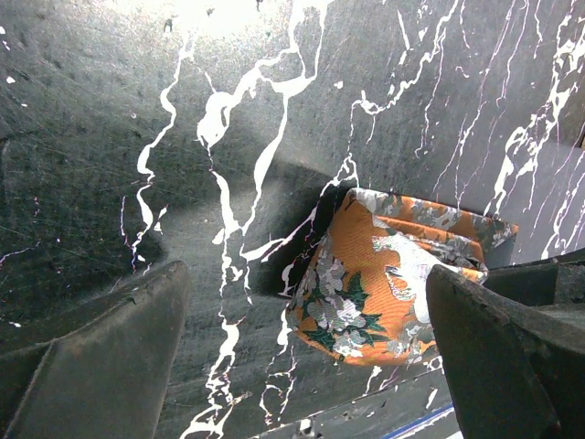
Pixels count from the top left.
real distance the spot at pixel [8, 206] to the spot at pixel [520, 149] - 29.4 cm
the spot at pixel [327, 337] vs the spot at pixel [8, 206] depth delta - 4.9 cm
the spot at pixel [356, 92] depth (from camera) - 17.7 cm
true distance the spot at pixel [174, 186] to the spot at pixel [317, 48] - 7.8 cm
